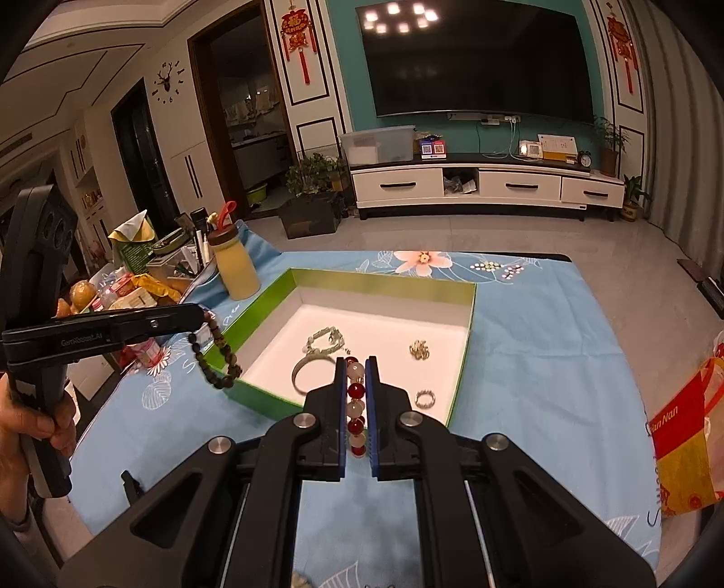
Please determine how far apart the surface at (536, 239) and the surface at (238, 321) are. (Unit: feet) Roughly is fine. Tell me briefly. 5 ft
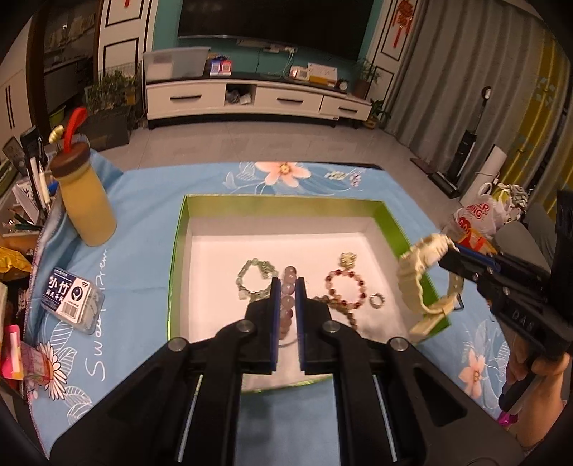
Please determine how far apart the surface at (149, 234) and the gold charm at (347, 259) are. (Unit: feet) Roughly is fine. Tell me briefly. 1 ft
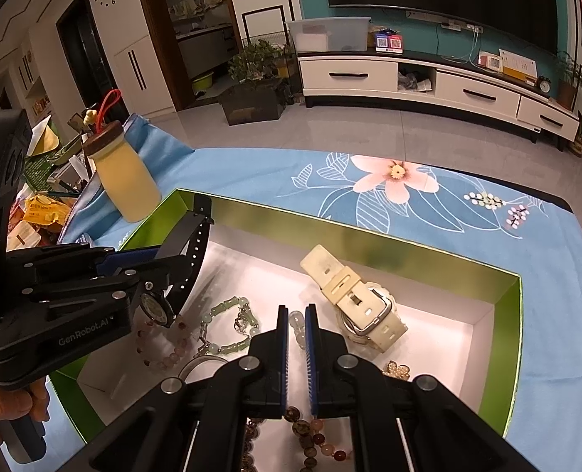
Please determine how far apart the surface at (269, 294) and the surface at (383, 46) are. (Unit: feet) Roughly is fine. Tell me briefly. 5 ft
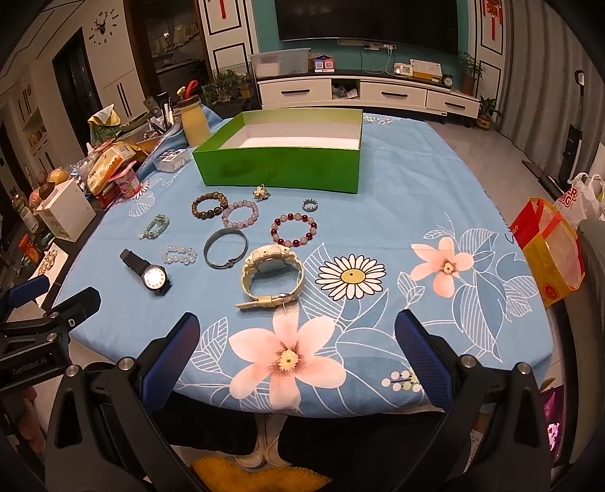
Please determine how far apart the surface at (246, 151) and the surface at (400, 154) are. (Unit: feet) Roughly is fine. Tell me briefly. 1 ft
